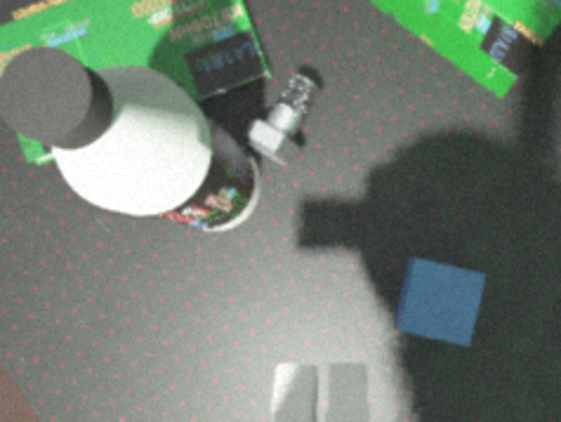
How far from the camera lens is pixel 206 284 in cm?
31.6

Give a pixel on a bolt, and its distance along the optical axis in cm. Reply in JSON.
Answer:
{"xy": [284, 121], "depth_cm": 29.3}

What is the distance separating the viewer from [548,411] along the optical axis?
26.2 cm

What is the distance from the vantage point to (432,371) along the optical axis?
0.917 ft

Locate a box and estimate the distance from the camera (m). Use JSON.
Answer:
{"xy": [477, 8], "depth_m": 0.238}

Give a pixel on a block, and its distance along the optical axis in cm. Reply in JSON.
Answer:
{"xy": [439, 300], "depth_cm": 24.7}

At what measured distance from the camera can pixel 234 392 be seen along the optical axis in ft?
0.996

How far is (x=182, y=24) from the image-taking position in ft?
1.082

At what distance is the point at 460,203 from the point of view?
29.0 centimetres

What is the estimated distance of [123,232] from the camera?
33.1cm

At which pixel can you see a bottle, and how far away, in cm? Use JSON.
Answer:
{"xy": [130, 140], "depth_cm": 18.7}
